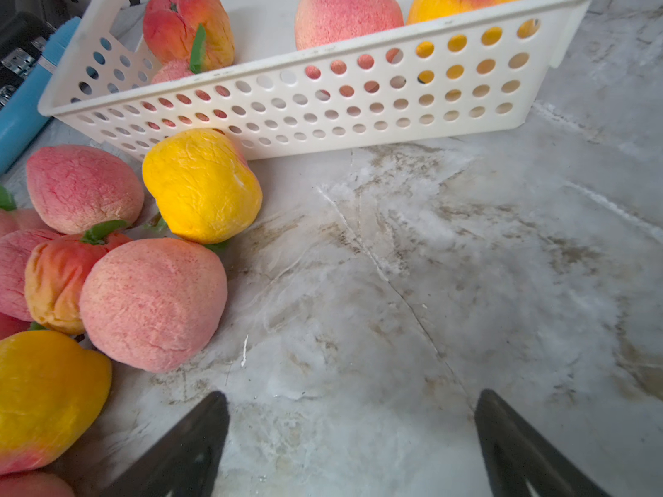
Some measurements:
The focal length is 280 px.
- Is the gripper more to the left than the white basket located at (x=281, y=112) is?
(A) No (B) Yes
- (A)
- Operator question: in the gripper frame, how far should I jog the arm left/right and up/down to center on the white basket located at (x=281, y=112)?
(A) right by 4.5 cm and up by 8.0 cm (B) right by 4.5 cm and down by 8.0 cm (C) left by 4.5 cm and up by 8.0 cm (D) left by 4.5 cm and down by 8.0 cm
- (C)
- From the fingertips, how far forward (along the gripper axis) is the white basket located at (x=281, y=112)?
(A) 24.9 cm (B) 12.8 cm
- (B)
